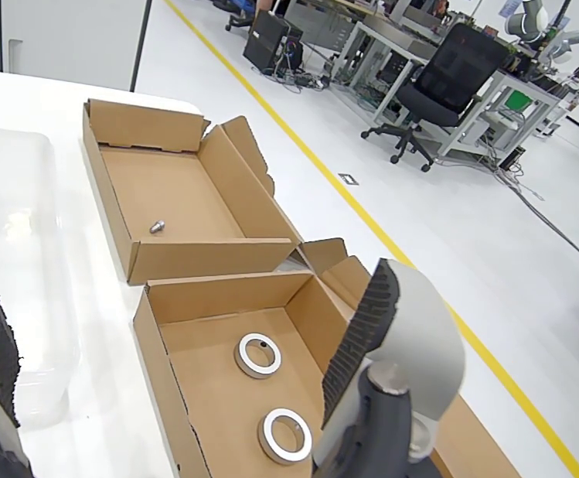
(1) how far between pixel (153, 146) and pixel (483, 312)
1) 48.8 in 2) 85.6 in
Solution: 2
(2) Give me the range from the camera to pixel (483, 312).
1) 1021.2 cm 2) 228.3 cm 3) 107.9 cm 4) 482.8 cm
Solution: 2
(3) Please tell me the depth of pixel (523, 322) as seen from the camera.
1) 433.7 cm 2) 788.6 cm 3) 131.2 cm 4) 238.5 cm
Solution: 4
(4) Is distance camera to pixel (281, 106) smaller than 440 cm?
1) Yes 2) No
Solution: 1
